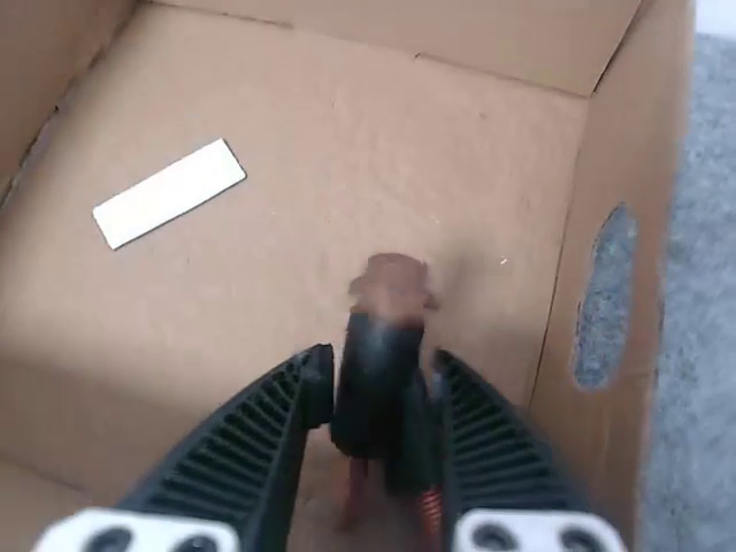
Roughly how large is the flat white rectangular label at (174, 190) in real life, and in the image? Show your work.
Actual size ≈ 5.2 cm
Opposite edges: (101, 232), (235, 157)
Apparent size = √((235 − 101)² + (232 − 157)²) = 154 px
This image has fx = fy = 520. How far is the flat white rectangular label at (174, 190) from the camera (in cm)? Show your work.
Depth = focal length × actual size / apparent size = 520 × 5.2 / 154 = 17.6 cm
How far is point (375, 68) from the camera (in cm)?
20.0
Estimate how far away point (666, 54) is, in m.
0.130
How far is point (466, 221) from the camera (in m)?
0.179
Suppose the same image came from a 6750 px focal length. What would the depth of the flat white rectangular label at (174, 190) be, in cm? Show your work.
Depth = focal length × actual size / apparent size = 6750 × 5.2 / 154 = 227.9 cm
